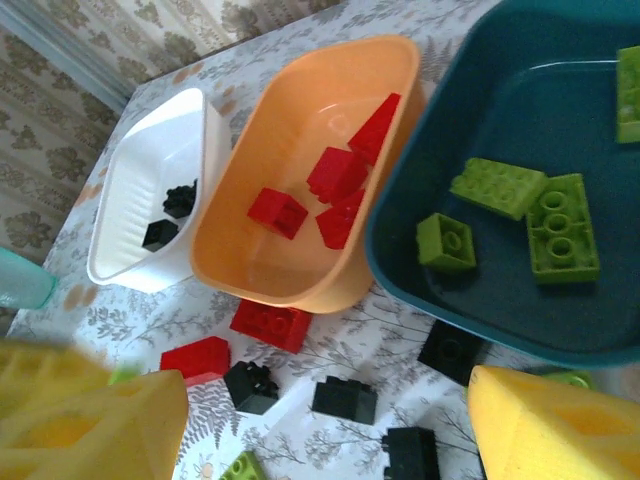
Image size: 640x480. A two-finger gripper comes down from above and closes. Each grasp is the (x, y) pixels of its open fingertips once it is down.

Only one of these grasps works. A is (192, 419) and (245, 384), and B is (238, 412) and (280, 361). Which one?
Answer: B

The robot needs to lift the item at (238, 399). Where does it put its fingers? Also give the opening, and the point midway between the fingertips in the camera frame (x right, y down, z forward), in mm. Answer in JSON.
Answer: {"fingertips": [[230, 415], [289, 359]], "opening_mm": 65, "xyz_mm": [-49, 116, 304]}

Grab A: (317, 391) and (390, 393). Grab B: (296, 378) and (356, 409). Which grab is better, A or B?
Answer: A

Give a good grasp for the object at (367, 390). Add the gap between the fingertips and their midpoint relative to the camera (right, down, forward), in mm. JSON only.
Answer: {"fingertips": [[345, 437], [357, 366]], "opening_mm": 46, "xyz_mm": [19, 109, 263]}

